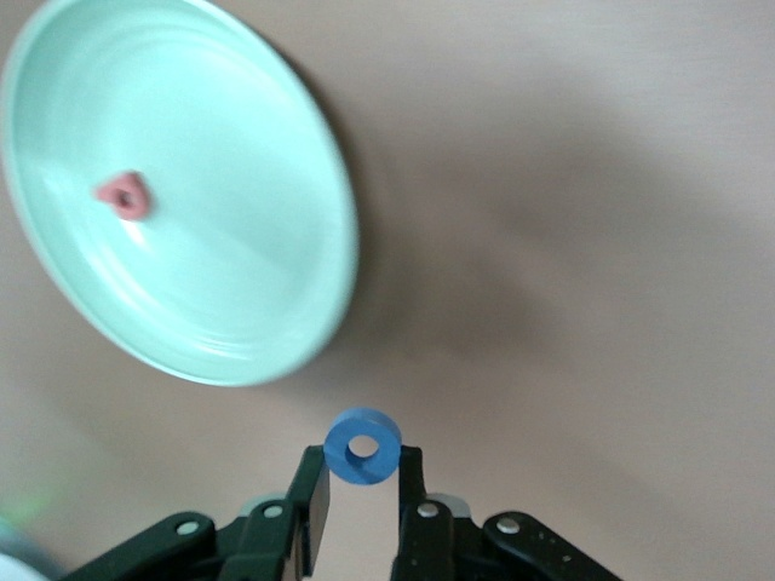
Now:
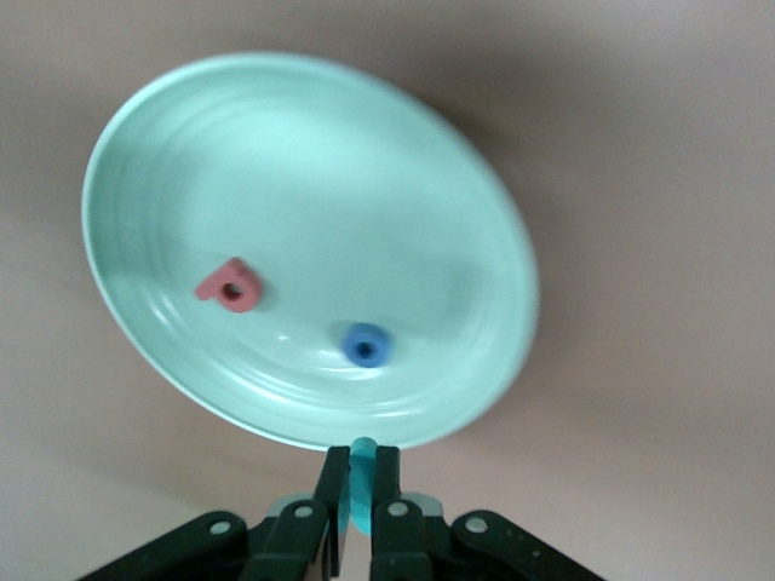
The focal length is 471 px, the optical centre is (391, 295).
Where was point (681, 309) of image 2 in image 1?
[489, 313]
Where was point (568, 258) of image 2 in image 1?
[401, 240]
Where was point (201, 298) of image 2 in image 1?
[96, 198]
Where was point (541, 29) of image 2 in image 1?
[396, 34]
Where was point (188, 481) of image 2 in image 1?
[55, 390]
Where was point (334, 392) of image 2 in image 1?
[192, 321]
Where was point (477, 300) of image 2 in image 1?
[319, 257]
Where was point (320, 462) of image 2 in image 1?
[174, 398]
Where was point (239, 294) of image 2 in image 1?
[130, 204]
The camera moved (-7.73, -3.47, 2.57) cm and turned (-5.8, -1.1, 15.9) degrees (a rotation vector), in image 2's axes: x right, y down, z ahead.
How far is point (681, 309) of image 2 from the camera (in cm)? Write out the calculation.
Match in image 1: (489, 313)
Lens distortion: small
With the camera's turn undone = (489, 313) rotated by (5.8, 1.1, -15.9) degrees = (493, 237)
Parallax in x = 493 - 681 = -188 px
Pixels from centre = 493 - 391 = 102 px
Depth = (focal length * move right - pixels from centre * move ahead) / parallax = (471 * (-7.73) - 102 * 2.57) / (-188) = (-3640.83 - 262.14) / (-188) = -3902.97 / (-188) = 20.8 cm
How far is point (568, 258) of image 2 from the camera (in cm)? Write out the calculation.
Match in image 1: (401, 240)
Lens distortion: small
With the camera's turn undone = (401, 240) rotated by (5.8, 1.1, -15.9) degrees = (388, 190)
Parallax in x = 388 - 568 = -180 px
Pixels from centre = 388 - 391 = -3 px
Depth = (focal length * move right - pixels from centre * move ahead) / parallax = (471 * (-7.73) - (-3) * 2.57) / (-180) = (-3640.83 - (-7.71)) / (-180) = -3633.12 / (-180) = 20.2 cm
